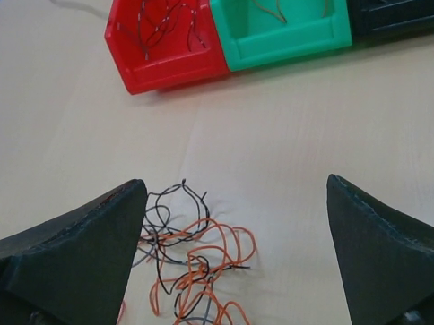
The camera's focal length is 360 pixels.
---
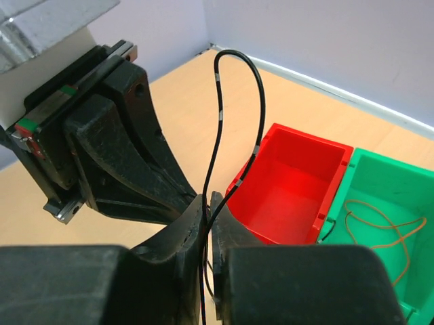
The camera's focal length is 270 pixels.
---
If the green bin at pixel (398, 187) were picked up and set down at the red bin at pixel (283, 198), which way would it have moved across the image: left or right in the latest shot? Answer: left
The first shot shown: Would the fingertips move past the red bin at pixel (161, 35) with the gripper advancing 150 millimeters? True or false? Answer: false
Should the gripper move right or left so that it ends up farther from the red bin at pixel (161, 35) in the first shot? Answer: right
